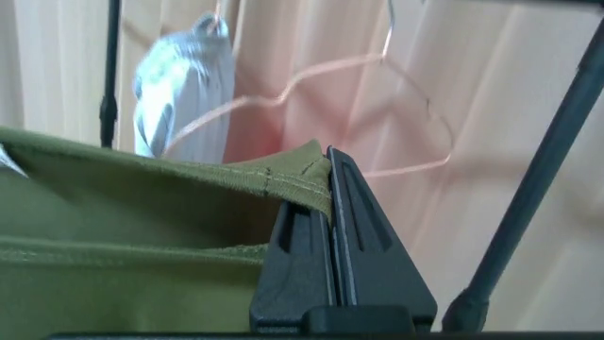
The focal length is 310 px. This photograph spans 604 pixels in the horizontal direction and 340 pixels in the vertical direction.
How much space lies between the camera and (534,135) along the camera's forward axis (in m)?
0.383

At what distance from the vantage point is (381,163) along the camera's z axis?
0.478 m

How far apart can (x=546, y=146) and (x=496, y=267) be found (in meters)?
0.114

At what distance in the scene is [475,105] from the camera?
39.4 centimetres

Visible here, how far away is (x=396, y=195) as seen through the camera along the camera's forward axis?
18.79 inches

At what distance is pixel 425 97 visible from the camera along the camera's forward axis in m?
0.425

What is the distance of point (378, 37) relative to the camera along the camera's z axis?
441 millimetres

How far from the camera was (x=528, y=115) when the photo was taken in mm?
380

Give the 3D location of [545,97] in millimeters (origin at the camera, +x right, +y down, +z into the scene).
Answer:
(301, -90, 369)

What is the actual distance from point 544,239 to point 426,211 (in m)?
0.152

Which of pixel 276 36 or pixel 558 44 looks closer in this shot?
pixel 558 44

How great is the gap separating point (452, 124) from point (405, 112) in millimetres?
66

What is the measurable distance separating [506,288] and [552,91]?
0.917ft

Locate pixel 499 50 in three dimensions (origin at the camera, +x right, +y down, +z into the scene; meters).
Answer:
(0.242, -0.146, 0.365)

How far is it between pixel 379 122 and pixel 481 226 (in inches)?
8.29

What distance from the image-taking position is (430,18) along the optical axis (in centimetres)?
39.9

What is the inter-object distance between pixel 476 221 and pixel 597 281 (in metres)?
0.159

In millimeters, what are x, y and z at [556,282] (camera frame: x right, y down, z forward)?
(351, 154, 411)

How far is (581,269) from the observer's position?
39.6 centimetres
